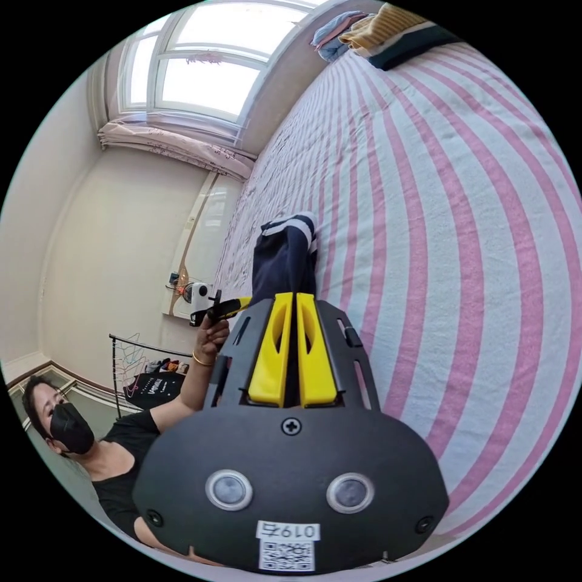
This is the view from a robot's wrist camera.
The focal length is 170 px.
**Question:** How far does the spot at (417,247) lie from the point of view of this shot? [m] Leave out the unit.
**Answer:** 0.103

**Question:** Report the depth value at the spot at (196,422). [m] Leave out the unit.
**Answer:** 0.042

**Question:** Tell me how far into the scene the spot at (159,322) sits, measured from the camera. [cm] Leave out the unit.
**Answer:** 167.0

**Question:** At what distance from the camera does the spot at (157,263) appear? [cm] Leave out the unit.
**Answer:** 169.2

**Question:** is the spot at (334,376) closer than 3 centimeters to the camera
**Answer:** No

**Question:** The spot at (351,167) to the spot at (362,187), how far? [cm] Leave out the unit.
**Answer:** 6.3

